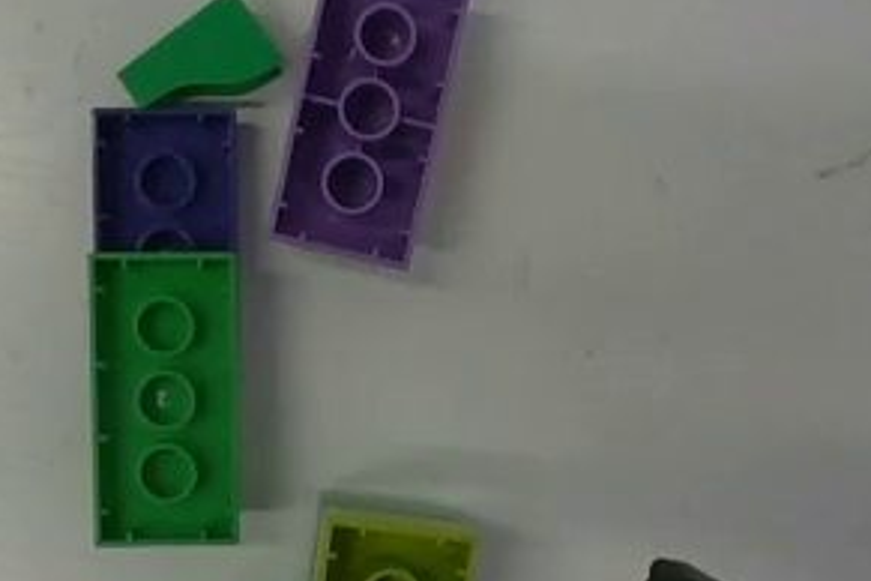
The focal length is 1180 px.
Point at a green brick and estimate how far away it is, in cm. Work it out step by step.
Position in the image: (160, 303)
Endpoints: (163, 254), (169, 542)
Span in pixels = √((169 − 163)² + (542 − 254)²) = 288 px
Real span ≈ 6.3 cm
Depth = focal length × real span ÷ span in pixels = 1180 × 6.3 ÷ 288 = 25.8 cm
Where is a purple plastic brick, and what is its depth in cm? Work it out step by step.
Position in the image: (387, 28)
Endpoints: (304, 92), (438, 122)
Span in pixels = √((438 − 304)² + (122 − 92)²) = 137 px
Real span ≈ 3.0 cm
Depth = focal length × real span ÷ span in pixels = 1180 × 3.0 ÷ 137 = 25.8 cm
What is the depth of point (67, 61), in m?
0.267
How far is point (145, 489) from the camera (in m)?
0.257
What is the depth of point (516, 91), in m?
0.274
